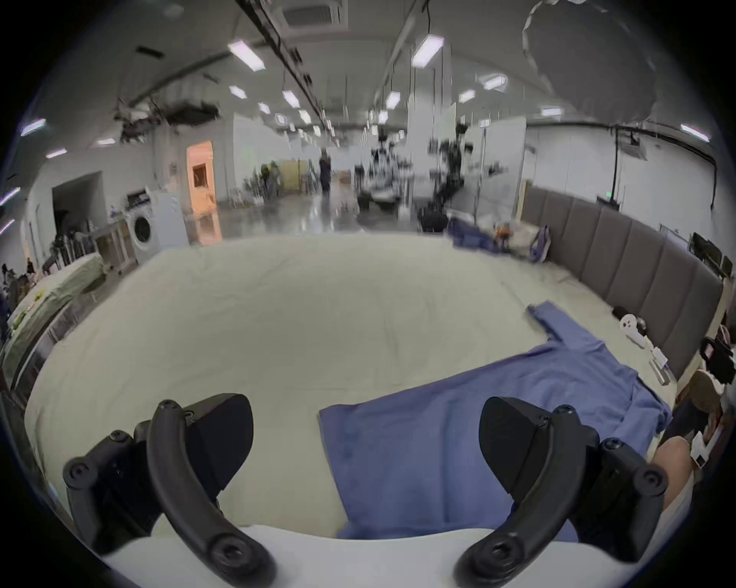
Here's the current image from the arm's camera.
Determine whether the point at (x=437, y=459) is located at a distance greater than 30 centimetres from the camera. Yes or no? No.
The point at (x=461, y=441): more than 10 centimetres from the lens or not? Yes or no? Yes.
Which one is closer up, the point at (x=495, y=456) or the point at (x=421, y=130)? The point at (x=495, y=456).
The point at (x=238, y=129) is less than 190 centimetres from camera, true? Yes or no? No.
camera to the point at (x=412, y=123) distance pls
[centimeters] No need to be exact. 456 centimetres.
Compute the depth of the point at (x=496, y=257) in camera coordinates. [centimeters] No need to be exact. 79 centimetres.
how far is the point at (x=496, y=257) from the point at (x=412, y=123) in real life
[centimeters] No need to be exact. 583 centimetres.
